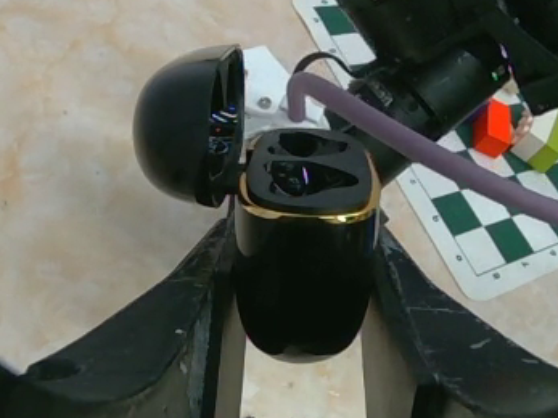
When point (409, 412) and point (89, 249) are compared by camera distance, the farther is point (89, 249).
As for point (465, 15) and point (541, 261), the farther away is point (541, 261).
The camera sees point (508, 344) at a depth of 8.6 centimetres.
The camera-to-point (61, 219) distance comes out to 45.8 centimetres.
